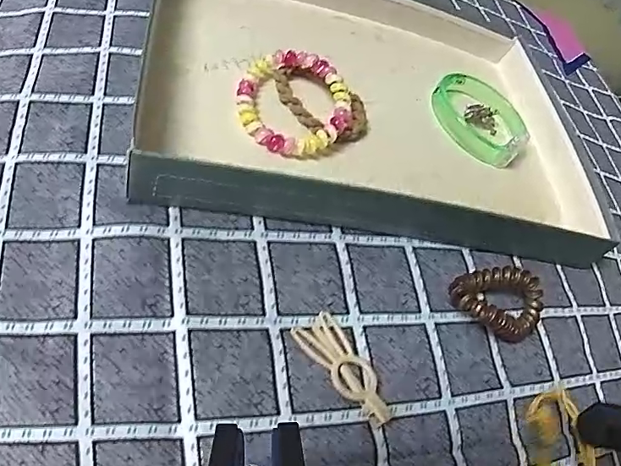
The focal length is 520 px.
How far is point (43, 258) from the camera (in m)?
0.21
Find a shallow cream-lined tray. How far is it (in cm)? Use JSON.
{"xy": [227, 7], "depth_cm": 31.3}
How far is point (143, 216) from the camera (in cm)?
22.6
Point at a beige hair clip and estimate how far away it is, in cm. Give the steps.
Position in the image: (321, 339)
Endpoints: (310, 324), (386, 422)
Apparent span = √((386 − 310)² + (422 − 324)²) = 124 px
Actual span ≈ 5.3 cm
Distance = focal length × actual span ÷ apparent span = 520 × 5.3 ÷ 124 = 22.2 cm
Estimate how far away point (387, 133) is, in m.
0.29
